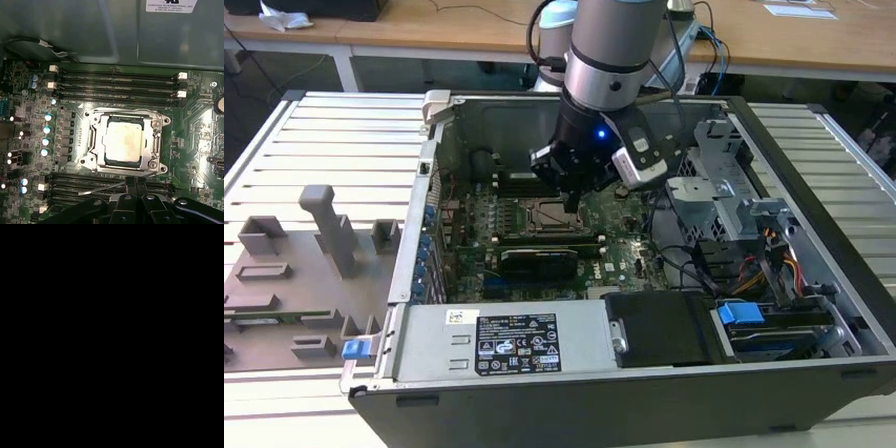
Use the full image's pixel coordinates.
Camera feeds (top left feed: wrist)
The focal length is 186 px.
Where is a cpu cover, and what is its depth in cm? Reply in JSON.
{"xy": [156, 139], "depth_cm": 20.9}
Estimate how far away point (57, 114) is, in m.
0.225
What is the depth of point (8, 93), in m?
0.227
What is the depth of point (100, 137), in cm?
21.4
